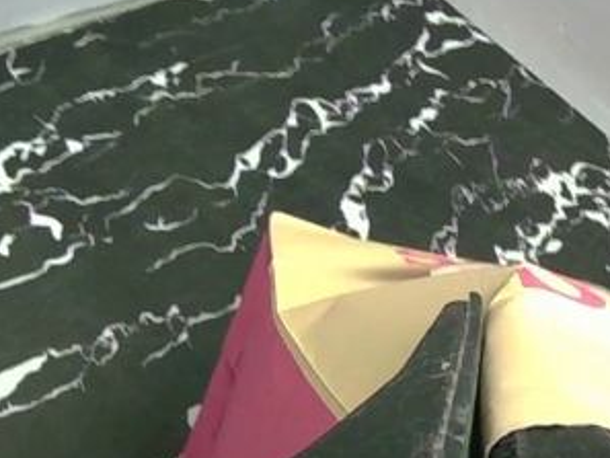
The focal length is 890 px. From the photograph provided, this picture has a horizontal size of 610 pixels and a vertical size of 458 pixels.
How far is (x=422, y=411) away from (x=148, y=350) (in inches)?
11.91

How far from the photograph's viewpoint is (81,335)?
0.39m

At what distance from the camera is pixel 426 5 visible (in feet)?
2.11

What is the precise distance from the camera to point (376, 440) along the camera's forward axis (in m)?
0.09

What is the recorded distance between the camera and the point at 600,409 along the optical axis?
99 millimetres

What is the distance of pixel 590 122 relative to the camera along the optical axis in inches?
24.34

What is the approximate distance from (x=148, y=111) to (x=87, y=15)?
74 millimetres

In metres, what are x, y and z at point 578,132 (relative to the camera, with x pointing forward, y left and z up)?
(0.605, -0.193, 0.068)

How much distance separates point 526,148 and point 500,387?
48.5 cm

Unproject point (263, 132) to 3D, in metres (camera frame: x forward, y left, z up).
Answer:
(0.499, 0.020, 0.052)

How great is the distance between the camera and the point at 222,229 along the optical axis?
0.45m

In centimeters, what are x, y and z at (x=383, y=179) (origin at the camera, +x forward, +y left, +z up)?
(50.6, -4.6, 2.8)

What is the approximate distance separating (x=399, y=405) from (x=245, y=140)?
0.40 m

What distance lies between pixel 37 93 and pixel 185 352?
0.516 ft

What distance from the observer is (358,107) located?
0.54m

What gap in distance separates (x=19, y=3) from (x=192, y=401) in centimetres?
24.6

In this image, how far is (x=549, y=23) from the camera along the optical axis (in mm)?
638

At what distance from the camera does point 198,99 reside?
0.50 metres
